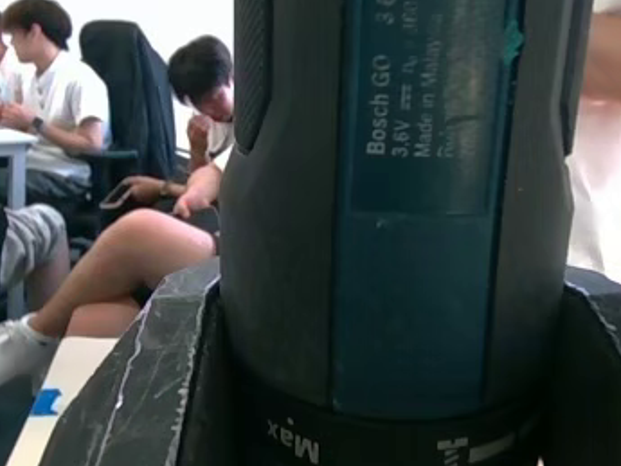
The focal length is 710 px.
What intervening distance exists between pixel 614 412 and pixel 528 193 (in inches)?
0.87

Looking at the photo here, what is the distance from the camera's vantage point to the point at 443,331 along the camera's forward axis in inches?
2.62

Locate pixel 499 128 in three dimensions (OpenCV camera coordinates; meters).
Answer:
(0.016, -0.009, 0.061)

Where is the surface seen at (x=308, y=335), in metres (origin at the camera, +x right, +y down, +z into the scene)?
(0.000, 0.010, 0.068)

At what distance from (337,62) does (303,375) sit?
0.099 ft

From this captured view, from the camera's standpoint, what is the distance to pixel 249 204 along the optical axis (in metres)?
0.068

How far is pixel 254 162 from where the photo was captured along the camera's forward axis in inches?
2.63

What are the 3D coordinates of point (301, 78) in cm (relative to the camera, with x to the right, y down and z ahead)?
(-0.1, -1.4, 6.1)

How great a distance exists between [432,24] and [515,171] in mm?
15

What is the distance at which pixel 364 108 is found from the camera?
2.37 inches

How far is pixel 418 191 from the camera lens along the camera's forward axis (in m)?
0.062

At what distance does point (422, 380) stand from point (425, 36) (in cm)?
3.2

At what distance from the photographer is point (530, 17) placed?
0.194 feet

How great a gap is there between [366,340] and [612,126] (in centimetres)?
92.5

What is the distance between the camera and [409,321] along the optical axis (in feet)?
0.216

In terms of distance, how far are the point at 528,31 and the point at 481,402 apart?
0.036 metres

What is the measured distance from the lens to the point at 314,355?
68mm

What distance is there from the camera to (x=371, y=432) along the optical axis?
70mm
